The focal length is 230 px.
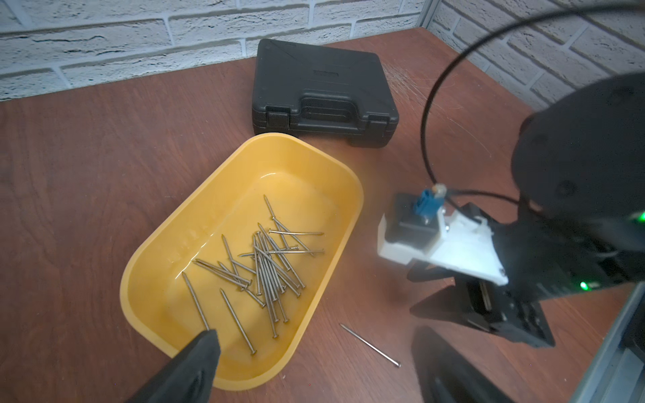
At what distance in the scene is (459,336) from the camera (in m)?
0.274

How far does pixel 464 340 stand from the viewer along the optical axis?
27.3 cm

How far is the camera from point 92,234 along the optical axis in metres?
0.272

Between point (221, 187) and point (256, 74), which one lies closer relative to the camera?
point (221, 187)

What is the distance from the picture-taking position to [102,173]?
0.313m

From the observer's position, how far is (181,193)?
312 millimetres

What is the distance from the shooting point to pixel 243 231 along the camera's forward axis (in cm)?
29.4

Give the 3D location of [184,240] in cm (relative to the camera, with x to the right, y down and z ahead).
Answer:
(-14.5, 3.4, 24.7)

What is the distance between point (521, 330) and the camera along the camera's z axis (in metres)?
0.170

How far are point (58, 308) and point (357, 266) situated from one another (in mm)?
327

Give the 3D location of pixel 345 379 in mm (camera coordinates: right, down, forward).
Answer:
(31, 170, 238)

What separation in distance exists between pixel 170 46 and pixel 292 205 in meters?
0.393

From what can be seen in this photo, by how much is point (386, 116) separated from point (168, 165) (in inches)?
13.21

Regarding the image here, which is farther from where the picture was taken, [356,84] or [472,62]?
[472,62]

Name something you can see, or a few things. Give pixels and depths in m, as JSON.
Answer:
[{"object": "yellow storage box", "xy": [279, 167], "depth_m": 0.339}, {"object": "closed black case", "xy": [321, 91], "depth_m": 0.356}]

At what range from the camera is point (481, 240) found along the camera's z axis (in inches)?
7.16

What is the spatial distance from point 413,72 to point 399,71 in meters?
0.038

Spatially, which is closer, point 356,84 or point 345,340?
point 345,340
